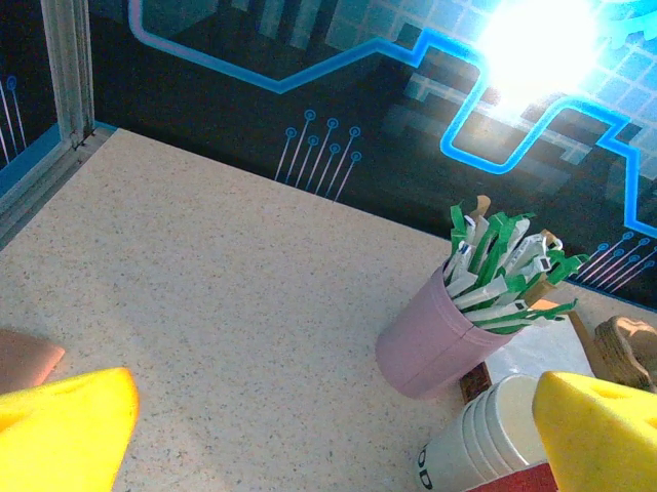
If I'm looking through this camera, how far away is the point at <436, 387>? I need it in metres.
Answer:
0.462 metres
distance from camera to the pink cup seen at <436, 349>? I need it in metres.
Answer:
0.416 metres
Please report the distance between the lens and the counter seen at <205, 308>. I need it in metres.
Answer:
0.468 metres
depth of the point at <25, 38>
I need it in metres.
Answer:
0.478 metres
Estimate the distance from the camera to the point at <253, 461>. I need it in metres.
Answer:
0.376 metres
how far between the counter seen at <205, 308> and the pink cup seen at <436, 349>
I need it in metres.
Answer:
0.264 metres
Let me know the depth of the point at <83, 49>. I need it in metres.
Answer:
0.552 metres
Measured from the camera, is the point at <233, 387> farther than the point at <594, 258>?
Answer:
no
